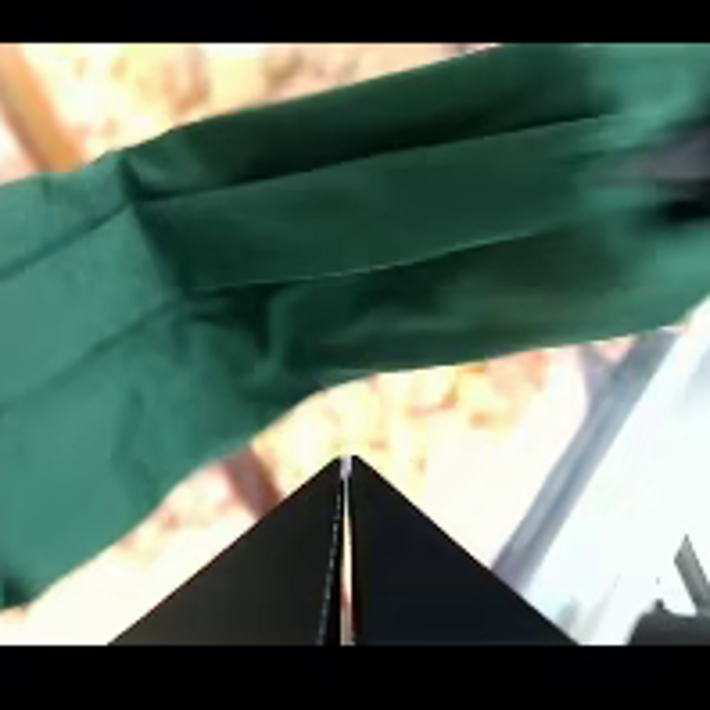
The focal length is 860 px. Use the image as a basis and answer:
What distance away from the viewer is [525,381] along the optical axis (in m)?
0.668

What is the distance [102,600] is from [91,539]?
33 mm

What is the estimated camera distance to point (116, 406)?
1.311ft

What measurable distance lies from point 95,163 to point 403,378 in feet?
0.824

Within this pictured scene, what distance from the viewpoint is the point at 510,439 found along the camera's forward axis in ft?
2.142

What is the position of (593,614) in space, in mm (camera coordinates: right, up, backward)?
(196, -214, -709)

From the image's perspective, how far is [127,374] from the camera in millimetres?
405

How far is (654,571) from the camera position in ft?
2.466

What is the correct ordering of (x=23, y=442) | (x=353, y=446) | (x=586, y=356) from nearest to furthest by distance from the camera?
1. (x=23, y=442)
2. (x=353, y=446)
3. (x=586, y=356)

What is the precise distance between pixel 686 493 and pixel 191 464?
0.570 meters

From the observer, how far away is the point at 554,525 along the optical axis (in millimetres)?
686

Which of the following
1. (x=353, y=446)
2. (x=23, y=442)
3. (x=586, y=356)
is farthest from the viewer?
(x=586, y=356)

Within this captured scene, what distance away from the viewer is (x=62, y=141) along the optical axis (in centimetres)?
39.9

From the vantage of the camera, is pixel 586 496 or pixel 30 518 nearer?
pixel 30 518

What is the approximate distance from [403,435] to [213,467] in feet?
0.506

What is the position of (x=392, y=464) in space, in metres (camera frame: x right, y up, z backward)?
(0.024, -0.070, -0.553)

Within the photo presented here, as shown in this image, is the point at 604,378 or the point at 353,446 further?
the point at 604,378

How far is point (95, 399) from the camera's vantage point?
1.284 feet

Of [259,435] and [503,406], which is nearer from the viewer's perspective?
[259,435]

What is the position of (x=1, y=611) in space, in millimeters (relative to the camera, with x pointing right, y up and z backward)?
(-150, -109, -363)

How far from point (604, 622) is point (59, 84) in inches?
22.60

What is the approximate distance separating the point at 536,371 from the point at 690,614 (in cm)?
24.0

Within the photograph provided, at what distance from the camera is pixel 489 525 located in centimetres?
62.9
